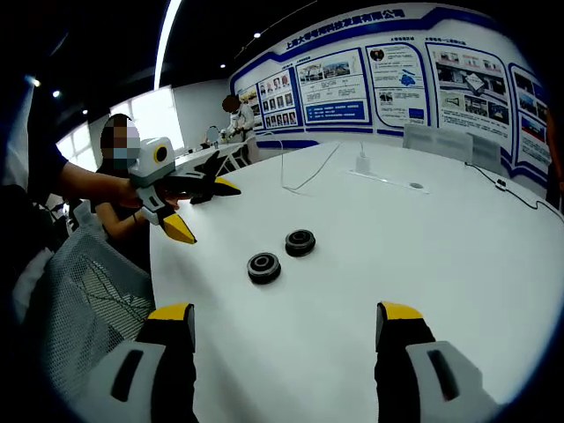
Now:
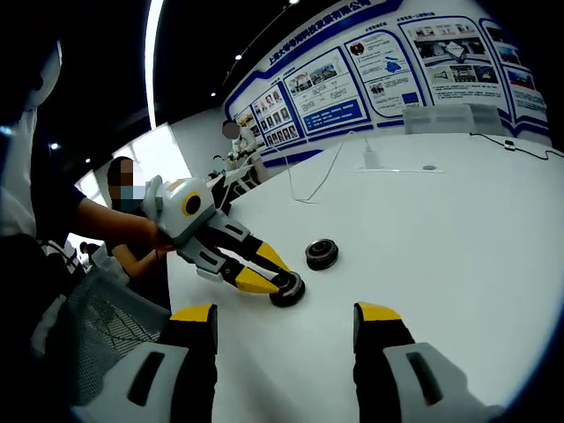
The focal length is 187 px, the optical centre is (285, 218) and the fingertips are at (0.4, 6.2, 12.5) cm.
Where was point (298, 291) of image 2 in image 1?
[274, 272]
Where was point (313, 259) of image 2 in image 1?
[291, 246]
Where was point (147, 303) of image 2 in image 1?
[127, 263]
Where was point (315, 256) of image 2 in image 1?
[294, 243]
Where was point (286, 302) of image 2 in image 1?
[262, 280]
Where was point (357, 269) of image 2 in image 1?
[331, 262]
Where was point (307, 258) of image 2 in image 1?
[287, 244]
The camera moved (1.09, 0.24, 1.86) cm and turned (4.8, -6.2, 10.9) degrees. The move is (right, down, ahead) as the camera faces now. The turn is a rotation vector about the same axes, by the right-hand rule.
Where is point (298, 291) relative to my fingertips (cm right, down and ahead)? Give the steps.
In image 1: (274, 272)
Lens distortion: small
Corrected for the turn = (274, 272) rotated by (-4.8, 6.2, -10.9) degrees = (306, 289)
Shift in x = 306 - 298 = 8 px, too small to triangulate
Estimated depth ≈ 19.3 cm
Right of the camera ≈ 1.4 cm
Down from the camera ≈ 8.1 cm
From the fingertips = (right, down, depth) - fingertips = (1.4, 8.1, 19.3) - (0.4, 6.2, 12.5) = (1.0, 1.9, 6.8) cm
Would closing now pinch that exact spot? no
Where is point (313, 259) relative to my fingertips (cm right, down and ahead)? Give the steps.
In image 1: (291, 246)
Lens distortion: small
Corrected for the turn = (291, 246) rotated by (-4.8, 6.2, -10.9) degrees = (318, 259)
Shift in x = 318 - 313 = 5 px, too small to triangulate
Estimated depth ≈ 23.0 cm
Right of the camera ≈ 3.5 cm
Down from the camera ≈ 5.2 cm
From the fingertips = (right, down, depth) - fingertips = (3.5, 5.2, 23.0) - (0.4, 6.2, 12.5) = (3.1, -1.0, 10.5) cm
Would closing now pinch that exact spot? no
